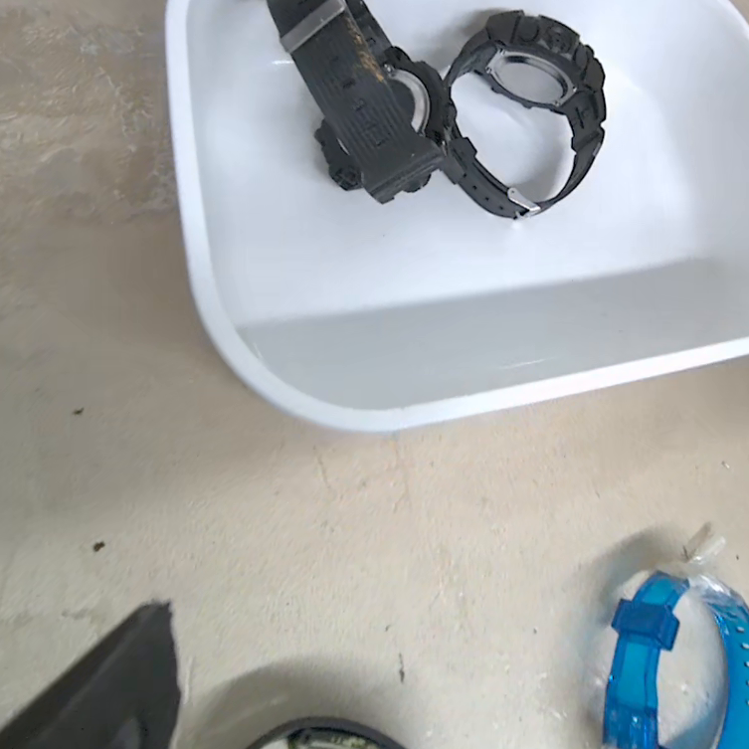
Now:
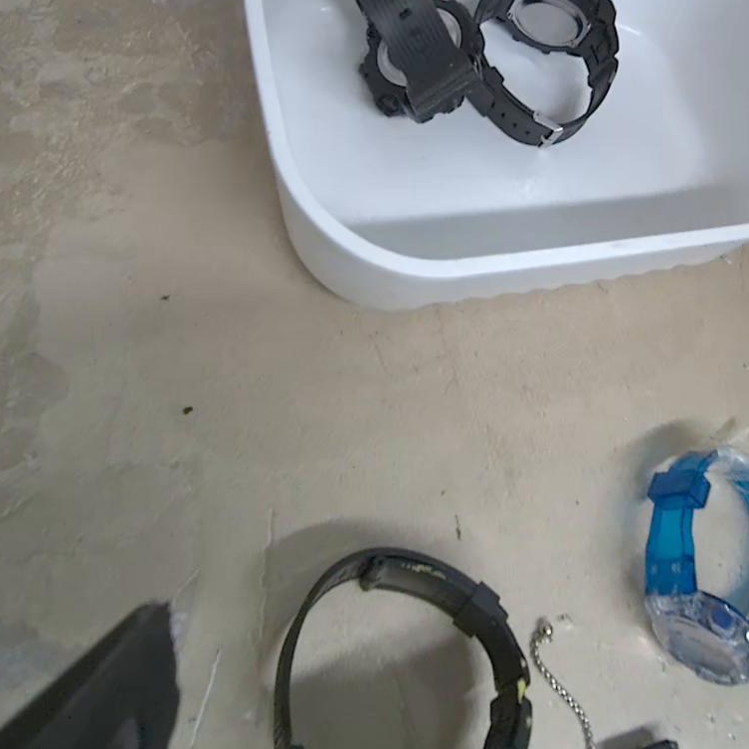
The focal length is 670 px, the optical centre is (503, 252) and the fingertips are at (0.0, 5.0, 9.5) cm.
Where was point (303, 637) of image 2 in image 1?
out of view
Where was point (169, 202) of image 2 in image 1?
[90, 295]
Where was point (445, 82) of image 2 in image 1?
[404, 169]
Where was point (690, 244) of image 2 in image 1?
[675, 363]
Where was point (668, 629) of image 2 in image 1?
out of view
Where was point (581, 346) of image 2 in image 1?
[549, 449]
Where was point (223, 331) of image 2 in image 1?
[144, 450]
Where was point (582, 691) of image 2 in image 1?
out of view
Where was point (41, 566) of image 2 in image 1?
out of view
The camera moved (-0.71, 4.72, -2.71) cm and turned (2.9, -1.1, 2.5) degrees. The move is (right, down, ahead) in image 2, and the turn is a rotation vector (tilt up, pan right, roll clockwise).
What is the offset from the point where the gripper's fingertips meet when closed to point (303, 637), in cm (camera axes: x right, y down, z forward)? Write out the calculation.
In image 1: out of view, so can't triangulate
Depth ≈ 21.0 cm
Right of the camera ≈ -6.2 cm
Down from the camera ≈ 11.3 cm
Offset = (right, down, depth) - fingertips = (-6.2, 11.3, 21.0) - (0.0, 5.0, 9.5) = (-6.2, 6.3, 11.5) cm
Between the fingers? no
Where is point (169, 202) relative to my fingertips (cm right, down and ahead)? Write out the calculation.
In image 1: (90, 295)
Lens distortion: small
Without the rotation = (90, 295) rotated by (-2.9, 1.1, -2.5) degrees = (108, 346)
Shift in y = 346 - 202 = 144 px
Pixels from centre = 346 - 252 = 94 px
Depth = (focal length * move down - pixels from centre * move ahead) / shift = (670 * 4.72 - 94 * (-2.71)) / 144 = (3162.4 - (-254.74)) / 144 = 3417.14 / 144 = 23.7 cm
Right of the camera = (x - centre x) * depth / focal length = (169 - 503) * 23.7 / 670 = -11.8 cm
Down from the camera = (y - centre y) * depth / focal length = (202 - 252) * 23.7 / 670 = -1.8 cm
Offset = (right, down, depth) - fingertips = (-11.8, -1.8, 23.7) - (0.0, 5.0, 9.5) = (-11.8, -6.8, 14.2) cm
Between the fingers? no
